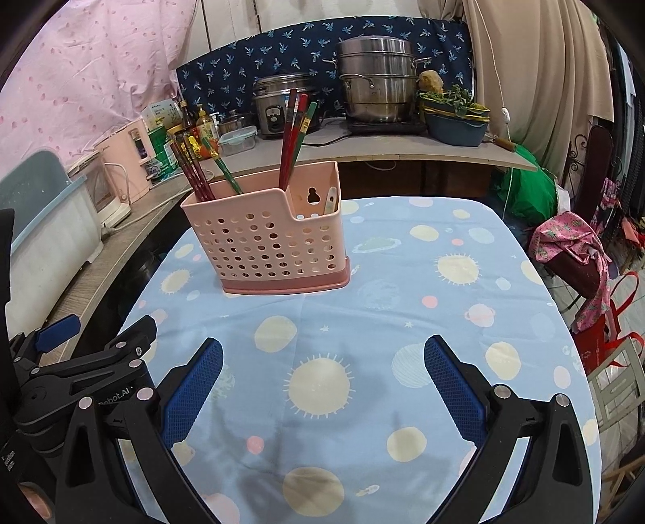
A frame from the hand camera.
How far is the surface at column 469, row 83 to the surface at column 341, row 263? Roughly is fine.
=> Just about 110 cm.
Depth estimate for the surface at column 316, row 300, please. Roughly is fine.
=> Looks like 31 cm.
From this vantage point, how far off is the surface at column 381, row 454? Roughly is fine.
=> That's 17 cm.
